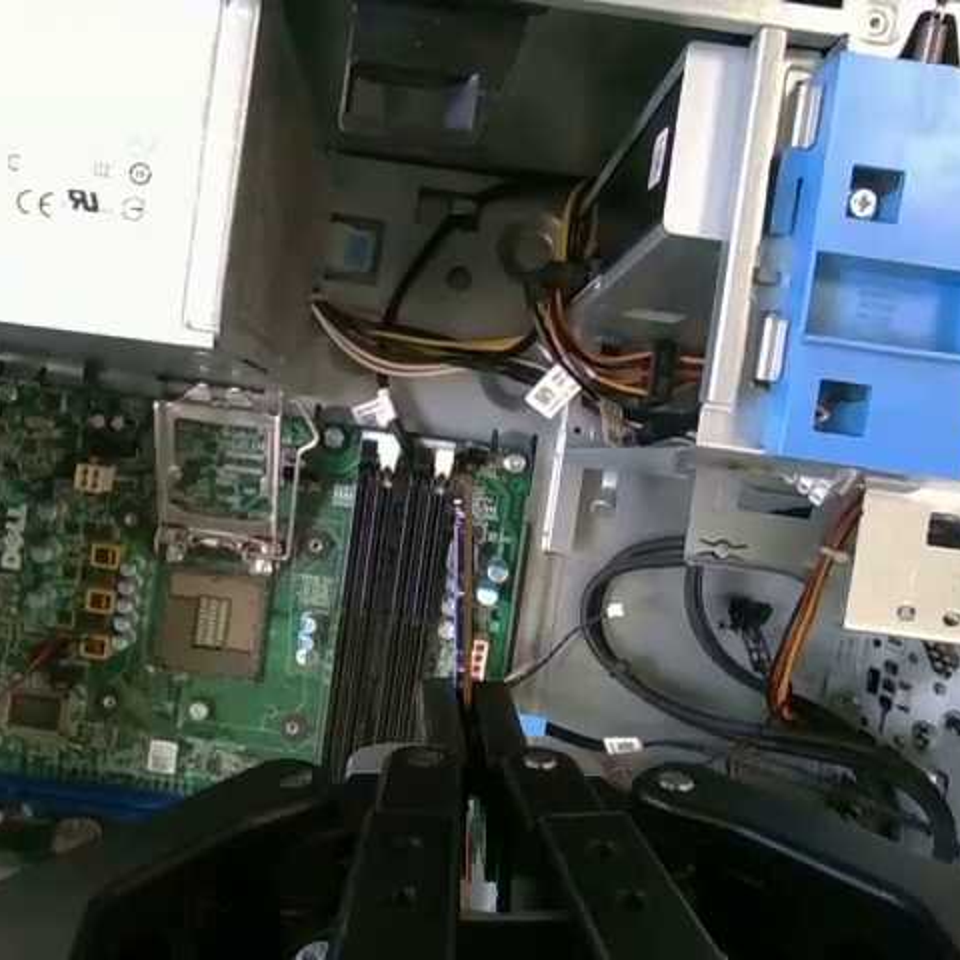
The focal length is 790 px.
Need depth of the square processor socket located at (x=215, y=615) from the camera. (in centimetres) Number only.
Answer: 31.5
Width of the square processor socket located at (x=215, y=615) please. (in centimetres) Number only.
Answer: 4.1
